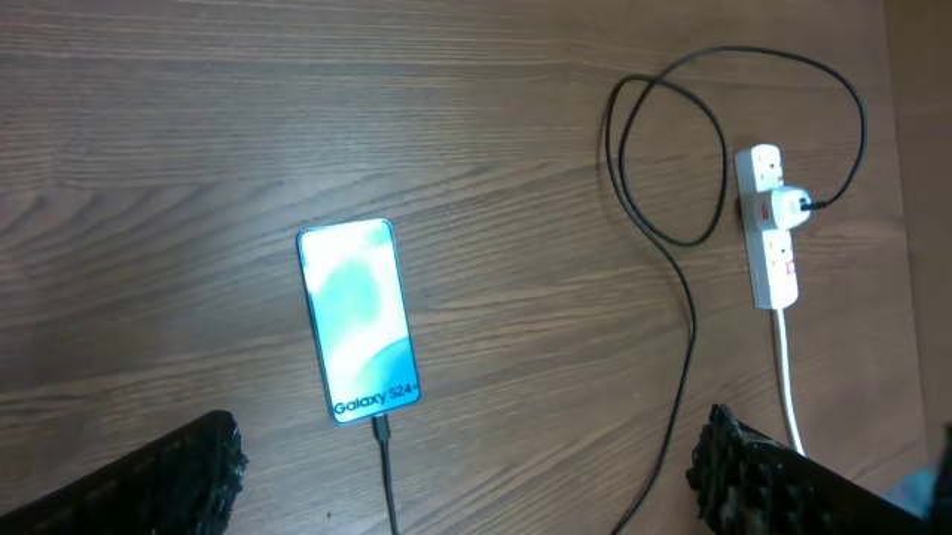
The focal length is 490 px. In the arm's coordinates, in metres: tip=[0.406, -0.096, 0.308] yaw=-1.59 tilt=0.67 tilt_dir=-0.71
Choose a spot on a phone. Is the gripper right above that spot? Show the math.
Phone: pixel (348, 251)
Where the gripper would land: (293, 325)
Gap right in the image ≈ 0.040 m
Gap up in the image ≈ 0.059 m
Image right, in the arm's axes = (cos(yaw), sin(yaw)) = (cos(-1.59), sin(-1.59)) = (-0.019, -1.000)
Image up, in the arm's axes = (-sin(yaw), cos(yaw)) = (1.000, -0.019)
Move = gap right · image right + gap up · image up = 0.040 · (-0.019, -1.000) + 0.059 · (1.000, -0.019) = (0.058, -0.041) m
Goal = tip + move = (0.406, -0.096) + (0.058, -0.041) = (0.464, -0.137) m
Distance to move = √(0.058² + (-0.041)²) = 0.071 m
Lined up (within 0.02 m)? 0.071 ≥ 0.02, so no
